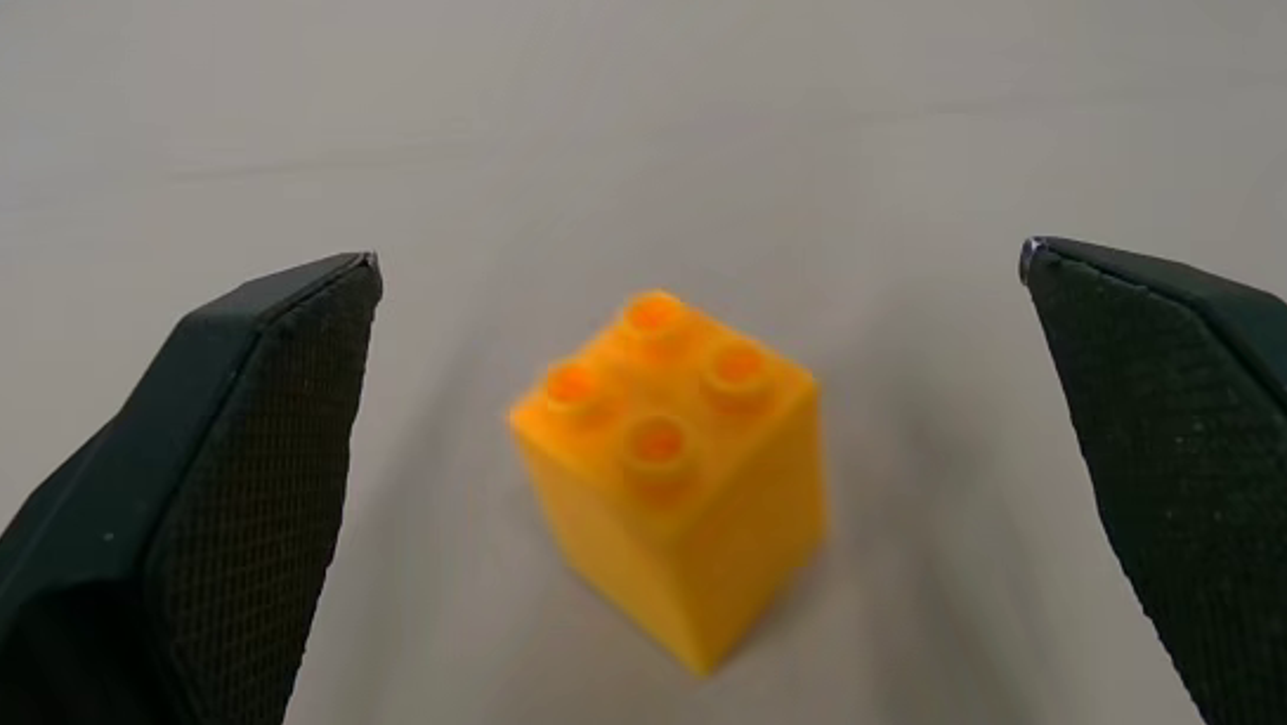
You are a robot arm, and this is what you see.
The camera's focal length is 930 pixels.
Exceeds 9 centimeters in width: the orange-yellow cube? Nope
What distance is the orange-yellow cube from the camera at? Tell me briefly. About 13.1 centimeters from the camera.
